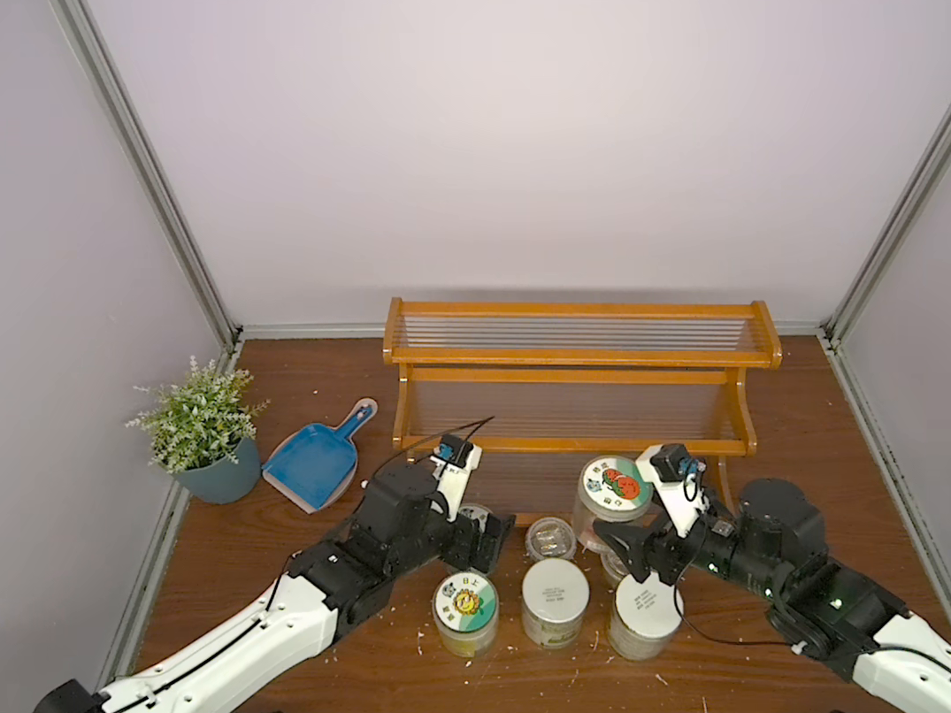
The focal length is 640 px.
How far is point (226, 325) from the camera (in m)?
1.25
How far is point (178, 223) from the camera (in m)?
1.06
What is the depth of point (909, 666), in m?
0.50
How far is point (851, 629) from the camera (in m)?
0.53
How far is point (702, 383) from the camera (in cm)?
95.6
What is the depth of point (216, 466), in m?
0.91
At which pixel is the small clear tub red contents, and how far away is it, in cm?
(548, 537), 89.3 cm
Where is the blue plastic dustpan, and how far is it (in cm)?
(313, 464), 104.8 cm
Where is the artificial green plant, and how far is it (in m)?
(199, 418), 0.890 m
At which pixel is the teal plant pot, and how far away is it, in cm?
(228, 479), 91.5 cm
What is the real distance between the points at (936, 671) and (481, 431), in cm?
44.0
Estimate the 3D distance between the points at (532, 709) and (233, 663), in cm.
45.2
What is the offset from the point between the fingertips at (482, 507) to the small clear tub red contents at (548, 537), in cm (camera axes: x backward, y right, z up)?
-6.8, 9.1, -5.5
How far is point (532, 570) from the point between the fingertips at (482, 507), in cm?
10.3
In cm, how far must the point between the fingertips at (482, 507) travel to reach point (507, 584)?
10.4
